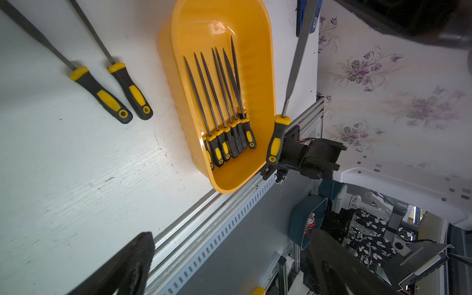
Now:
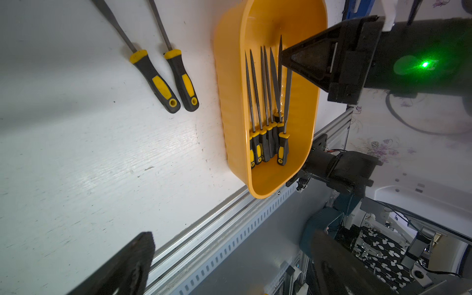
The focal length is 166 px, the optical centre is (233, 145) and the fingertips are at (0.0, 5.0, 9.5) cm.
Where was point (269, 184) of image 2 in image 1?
[238, 179]
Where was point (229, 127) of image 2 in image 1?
[188, 130]
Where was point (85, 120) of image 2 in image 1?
[31, 141]
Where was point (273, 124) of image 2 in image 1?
[237, 120]
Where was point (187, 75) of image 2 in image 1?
[135, 85]
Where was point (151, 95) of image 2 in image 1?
[100, 108]
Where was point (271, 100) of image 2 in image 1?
[231, 98]
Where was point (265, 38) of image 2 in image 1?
[215, 40]
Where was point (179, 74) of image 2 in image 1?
[126, 85]
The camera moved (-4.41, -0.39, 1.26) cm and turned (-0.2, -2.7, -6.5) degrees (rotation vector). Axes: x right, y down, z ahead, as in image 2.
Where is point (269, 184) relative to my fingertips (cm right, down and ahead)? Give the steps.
Same point in image 1: (238, 179)
Lens distortion: small
With the camera's turn undone = (238, 179) rotated by (0.2, 2.7, 6.5) degrees = (242, 179)
Disparity in x = 242 - 269 = -27 px
Pixels from centre = 242 - 233 = 9 px
Depth = (focal length · move right - pixels from centre · move ahead) / disparity = (166 · (-4.41) - 9 · 1.26) / (-27) = (-732.06 - 11.34) / (-27) = -743.4 / (-27) = 27.5 cm
Right of the camera ≈ 6.1 cm
Down from the camera ≈ 6.1 cm
From the fingertips = (right, down, depth) - fingertips = (6.1, 6.1, 27.5) - (0.0, 5.0, 9.5) = (6.1, 1.1, 18.0) cm
Between the fingers? no
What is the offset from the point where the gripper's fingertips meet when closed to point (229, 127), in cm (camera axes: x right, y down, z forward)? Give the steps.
Same point in image 1: (188, 130)
Lens distortion: small
With the camera's turn undone = (188, 130) rotated by (0.2, 2.7, 6.5) degrees = (198, 125)
Disparity in x = 198 - 229 = -31 px
Pixels from centre = 198 - 233 = -35 px
Depth = (focal length · move right - pixels from centre · move ahead) / disparity = (166 · (-4.41) - (-35) · 1.26) / (-31) = (-732.06 - (-44.1)) / (-31) = -687.96 / (-31) = 22.2 cm
Right of the camera ≈ -0.5 cm
Down from the camera ≈ -2.2 cm
From the fingertips = (right, down, depth) - fingertips = (-0.5, -2.2, 22.2) - (0.0, 5.0, 9.5) = (-0.5, -7.2, 12.7) cm
Between the fingers? no
